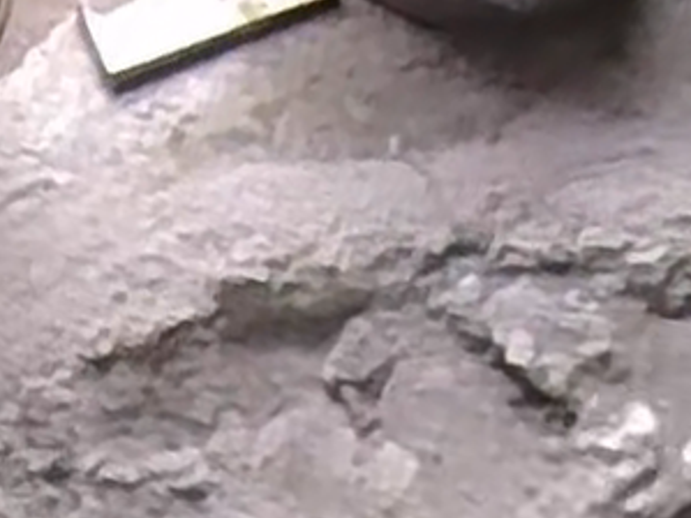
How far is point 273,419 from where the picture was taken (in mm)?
697

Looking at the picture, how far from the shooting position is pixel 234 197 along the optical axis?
71.9 centimetres

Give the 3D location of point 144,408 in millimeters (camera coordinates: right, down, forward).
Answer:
(-75, 55, 680)

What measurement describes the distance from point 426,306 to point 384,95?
9.7 centimetres

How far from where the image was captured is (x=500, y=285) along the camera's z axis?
0.70m

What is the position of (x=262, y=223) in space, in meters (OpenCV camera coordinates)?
(-0.032, -0.014, 0.698)

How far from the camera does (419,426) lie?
2.296 ft

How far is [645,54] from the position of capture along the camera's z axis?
2.494ft

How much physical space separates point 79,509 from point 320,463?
9.3 centimetres

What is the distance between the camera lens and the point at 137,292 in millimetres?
686

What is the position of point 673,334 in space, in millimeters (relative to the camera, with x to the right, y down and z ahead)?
(122, 28, 699)

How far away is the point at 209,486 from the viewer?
0.69 metres

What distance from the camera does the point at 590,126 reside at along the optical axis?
740mm

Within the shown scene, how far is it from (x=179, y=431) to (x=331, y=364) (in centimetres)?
6.3

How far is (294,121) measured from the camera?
0.75 meters

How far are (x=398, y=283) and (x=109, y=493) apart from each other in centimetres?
13.4

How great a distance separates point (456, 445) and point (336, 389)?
0.05 m

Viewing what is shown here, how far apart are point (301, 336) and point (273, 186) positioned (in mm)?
62
